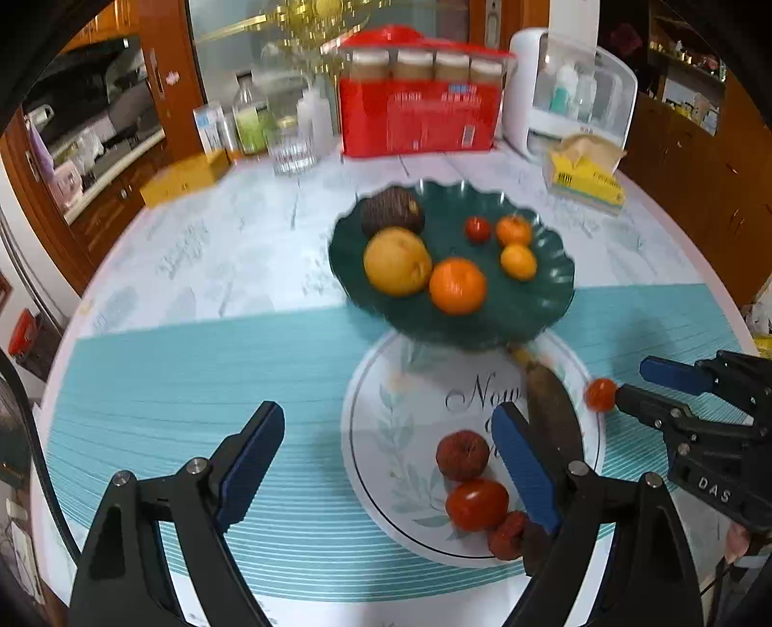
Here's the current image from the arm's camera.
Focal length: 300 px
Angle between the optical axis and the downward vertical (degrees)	38
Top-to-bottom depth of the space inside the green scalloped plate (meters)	0.020
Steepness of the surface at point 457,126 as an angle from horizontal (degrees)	82
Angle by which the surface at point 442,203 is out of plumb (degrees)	65
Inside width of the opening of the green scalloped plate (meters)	0.223
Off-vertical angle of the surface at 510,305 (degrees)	81
